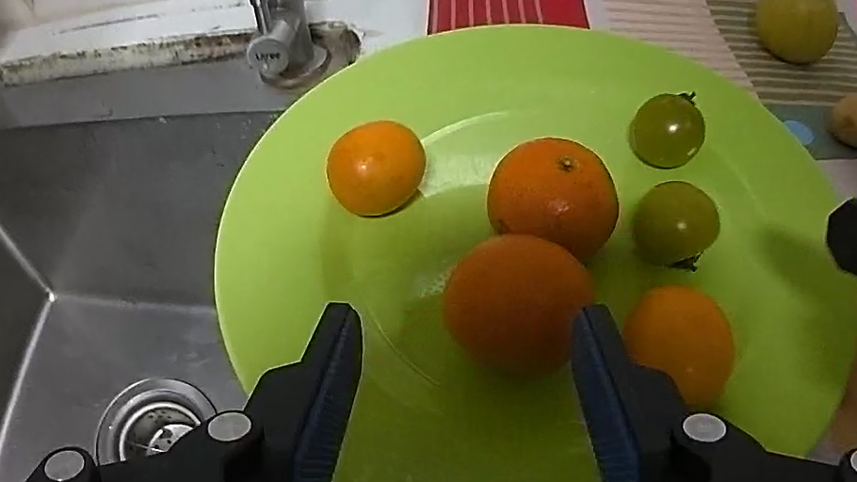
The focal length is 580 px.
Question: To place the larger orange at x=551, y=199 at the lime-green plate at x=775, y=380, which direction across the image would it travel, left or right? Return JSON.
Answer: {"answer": "right"}

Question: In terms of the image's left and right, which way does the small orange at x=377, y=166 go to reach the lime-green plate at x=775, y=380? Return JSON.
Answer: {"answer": "right"}

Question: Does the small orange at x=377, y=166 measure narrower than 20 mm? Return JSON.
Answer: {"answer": false}

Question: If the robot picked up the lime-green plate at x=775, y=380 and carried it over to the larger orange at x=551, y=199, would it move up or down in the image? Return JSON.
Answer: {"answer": "up"}

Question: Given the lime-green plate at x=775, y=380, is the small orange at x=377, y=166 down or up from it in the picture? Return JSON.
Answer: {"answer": "up"}

